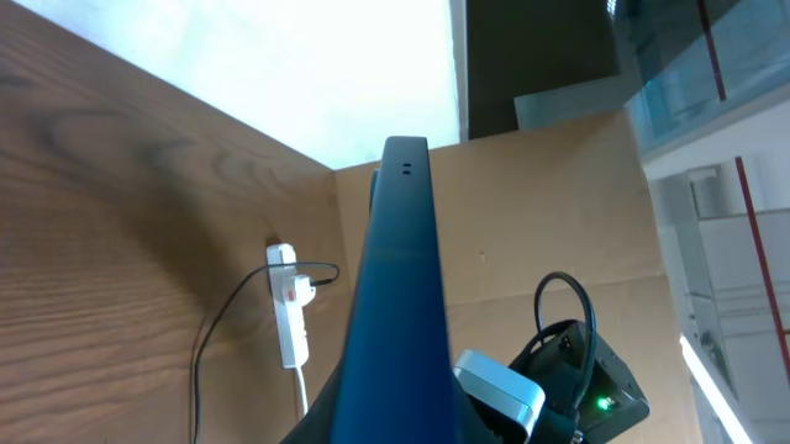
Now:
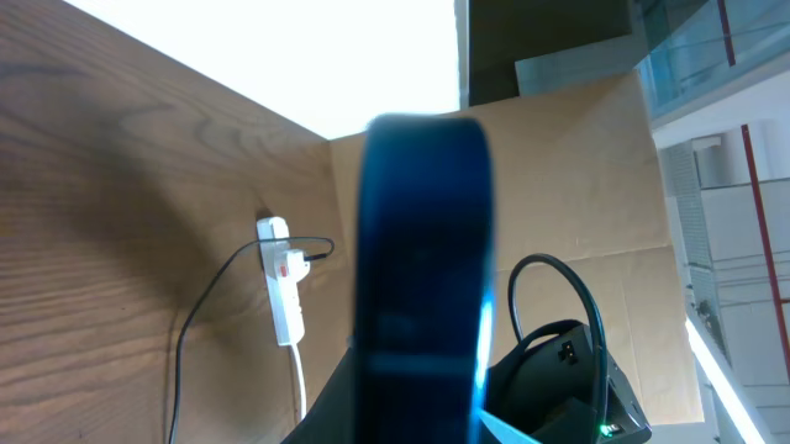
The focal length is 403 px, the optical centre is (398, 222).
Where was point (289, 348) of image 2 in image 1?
[294, 370]
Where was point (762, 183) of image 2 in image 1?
[758, 214]
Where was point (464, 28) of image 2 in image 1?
[463, 72]
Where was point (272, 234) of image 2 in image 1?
[280, 260]
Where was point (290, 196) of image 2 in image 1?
[298, 224]
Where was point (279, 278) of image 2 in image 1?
[286, 302]
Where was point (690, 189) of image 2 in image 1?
[688, 219]
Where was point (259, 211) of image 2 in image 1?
[269, 238]
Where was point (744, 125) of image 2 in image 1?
[738, 157]
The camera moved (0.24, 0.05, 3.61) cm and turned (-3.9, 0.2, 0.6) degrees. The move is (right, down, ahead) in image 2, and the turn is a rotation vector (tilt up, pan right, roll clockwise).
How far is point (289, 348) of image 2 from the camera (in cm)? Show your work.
Match in image 1: (294, 370)
Lens distortion: small
Without the rotation = (294, 370) rotated by (3.9, -0.2, -0.6) degrees = (296, 341)
Shift in x = 296 − 289 = 7 px, too small to triangulate
Depth by eye ≈ 67.2 cm
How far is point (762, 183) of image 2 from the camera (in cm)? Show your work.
Match in image 1: (758, 214)
Lens distortion: small
Without the rotation = (758, 214) rotated by (3.9, -0.2, -0.6) degrees = (757, 183)
Shift in x = 757 − 762 = -5 px, too small to triangulate
Depth by eye ≈ 257.4 cm
